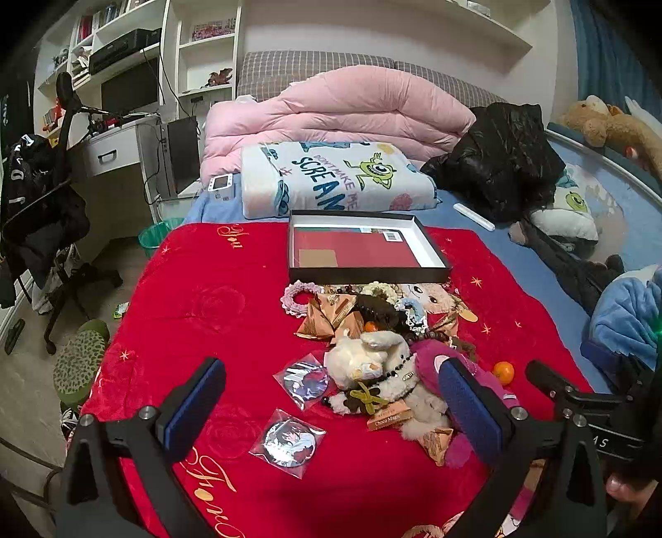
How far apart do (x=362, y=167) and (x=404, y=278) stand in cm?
43.2

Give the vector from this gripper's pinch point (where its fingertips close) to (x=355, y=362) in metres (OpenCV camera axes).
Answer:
(0.025, 0.048, 0.130)

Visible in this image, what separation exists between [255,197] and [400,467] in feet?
1.992

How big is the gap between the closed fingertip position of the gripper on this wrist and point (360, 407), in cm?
16.3

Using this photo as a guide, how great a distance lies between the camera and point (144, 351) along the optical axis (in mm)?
294

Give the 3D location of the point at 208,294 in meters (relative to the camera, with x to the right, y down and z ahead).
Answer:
(-0.210, 0.018, 0.396)

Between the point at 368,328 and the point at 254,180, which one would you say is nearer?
the point at 368,328

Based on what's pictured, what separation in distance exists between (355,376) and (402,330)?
0.350 feet

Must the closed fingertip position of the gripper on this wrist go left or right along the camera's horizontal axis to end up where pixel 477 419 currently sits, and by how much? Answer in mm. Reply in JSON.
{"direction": "right", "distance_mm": 51}

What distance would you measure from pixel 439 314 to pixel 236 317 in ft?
1.111

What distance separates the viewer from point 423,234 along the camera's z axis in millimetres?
568

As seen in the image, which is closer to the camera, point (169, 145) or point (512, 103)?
point (169, 145)

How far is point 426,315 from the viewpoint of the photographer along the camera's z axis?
1.355 ft

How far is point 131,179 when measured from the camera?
839 millimetres

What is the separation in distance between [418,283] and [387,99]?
794 millimetres

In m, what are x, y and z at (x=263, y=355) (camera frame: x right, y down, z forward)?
(-0.093, 0.096, 0.325)

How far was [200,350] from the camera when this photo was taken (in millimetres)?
315

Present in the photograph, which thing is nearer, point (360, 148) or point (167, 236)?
point (167, 236)

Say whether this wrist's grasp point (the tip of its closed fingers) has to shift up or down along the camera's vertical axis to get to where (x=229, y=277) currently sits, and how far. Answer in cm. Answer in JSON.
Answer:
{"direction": "up", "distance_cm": 4.7}

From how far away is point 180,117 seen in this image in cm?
92.6

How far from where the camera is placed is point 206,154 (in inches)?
32.94

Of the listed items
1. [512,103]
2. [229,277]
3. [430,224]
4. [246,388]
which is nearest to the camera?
[246,388]

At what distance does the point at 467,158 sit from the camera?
0.688 metres

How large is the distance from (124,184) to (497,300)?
4.925 ft

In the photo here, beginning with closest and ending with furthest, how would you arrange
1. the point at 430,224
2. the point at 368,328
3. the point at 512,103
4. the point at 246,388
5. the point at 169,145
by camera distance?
the point at 246,388 → the point at 368,328 → the point at 430,224 → the point at 169,145 → the point at 512,103

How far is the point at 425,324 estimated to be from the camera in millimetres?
338

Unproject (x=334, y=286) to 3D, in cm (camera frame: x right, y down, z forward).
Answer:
(0.3, 0.4, 43.8)
